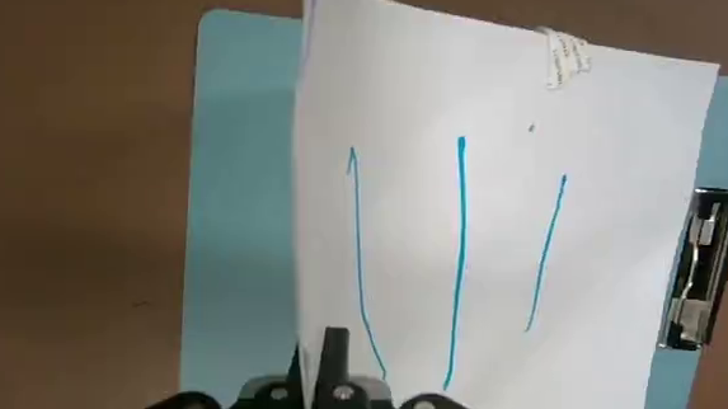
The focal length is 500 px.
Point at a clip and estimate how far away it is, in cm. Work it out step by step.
Pixel: (701, 269)
Edges: (683, 349), (721, 189)
Span in the image = √((721 - 683)² + (349 - 189)²) = 164 px
Actual span ≈ 9.9 cm
Depth = focal length × actual span / span in the image = 500 × 9.9 / 164 = 30.2 cm
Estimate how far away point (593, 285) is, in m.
0.285
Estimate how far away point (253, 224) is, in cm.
26.4
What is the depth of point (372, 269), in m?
0.273
